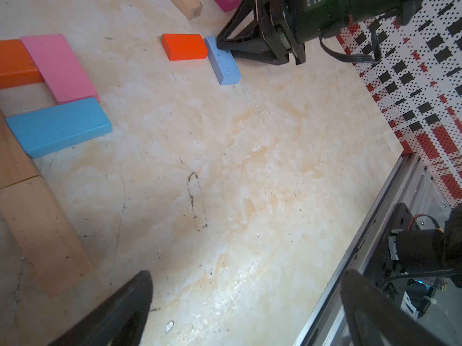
Measure the sideways offset of the pink block @ 57,64 from the jaws. (Unit: meters)
=> left: 0.160 m
Which of the orange block @ 184,46 or the blue block @ 48,130 is nearest the gripper's fingertips?
=> the blue block
I want to know how far the pink block @ 57,64 is from the camera. (Unit: meters)
=> roughly 0.164 m
